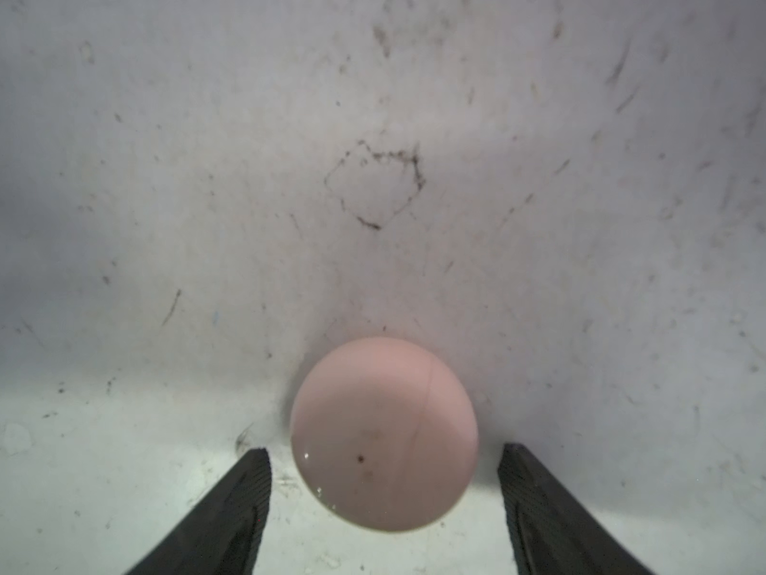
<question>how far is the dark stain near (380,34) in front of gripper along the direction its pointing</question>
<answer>29 mm</answer>
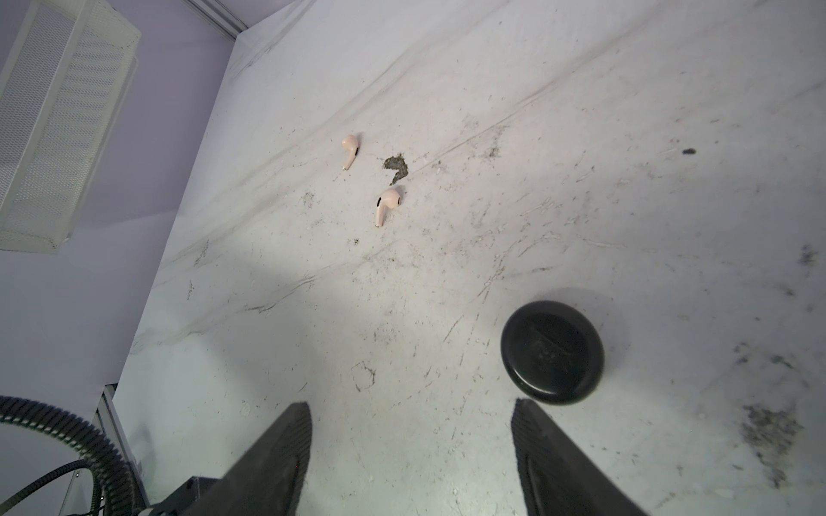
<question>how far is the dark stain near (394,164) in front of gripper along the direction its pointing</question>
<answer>207 mm</answer>
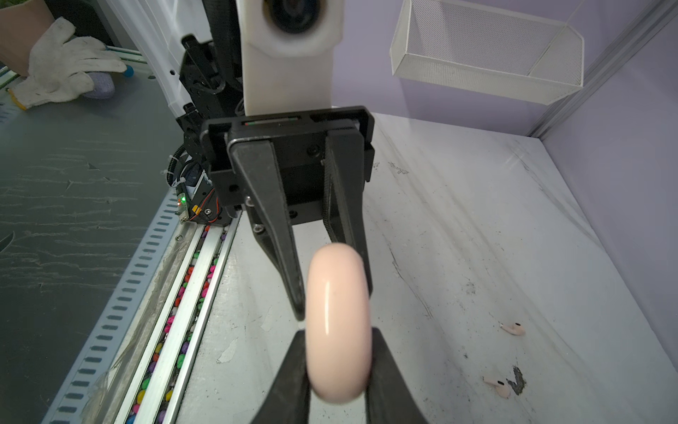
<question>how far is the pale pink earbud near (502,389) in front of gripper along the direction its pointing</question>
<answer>122 mm</answer>
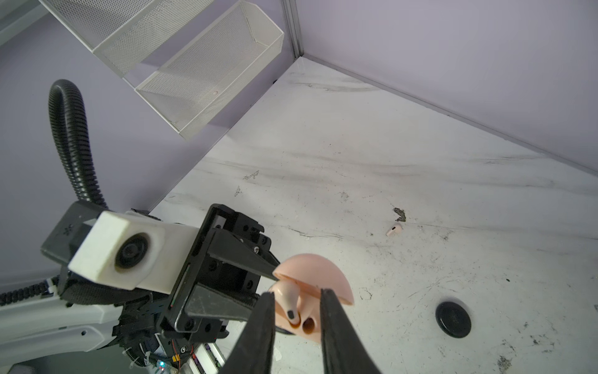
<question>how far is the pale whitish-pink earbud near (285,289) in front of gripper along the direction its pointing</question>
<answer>17 mm</answer>
